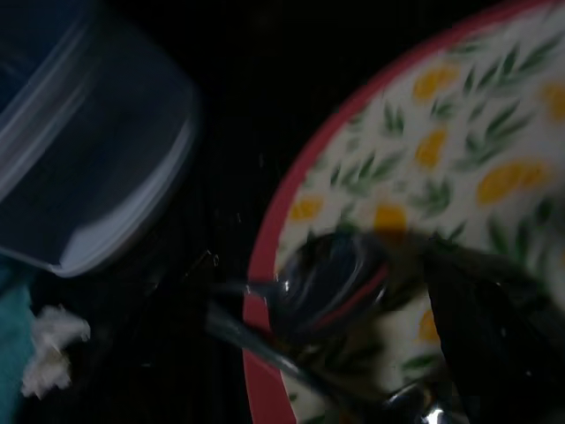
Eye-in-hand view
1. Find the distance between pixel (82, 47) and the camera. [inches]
Around 8.9 inches.
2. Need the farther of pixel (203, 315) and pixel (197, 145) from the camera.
Pixel (197, 145).
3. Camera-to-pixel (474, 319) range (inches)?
Around 3.0 inches.
